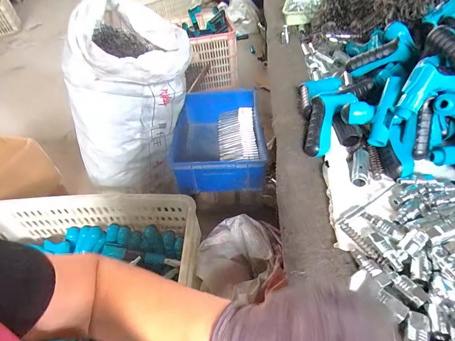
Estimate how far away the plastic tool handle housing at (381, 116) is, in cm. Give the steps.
Opposite edges: (394, 76), (375, 146)
True span ≈ 12.4 cm
Span in pixels = √((394 - 375)² + (146 - 76)²) = 73 px
Focal length ≈ 280 px
Distance = focal length · true span / span in pixels = 280 · 12.4 / 73 = 47.6 cm
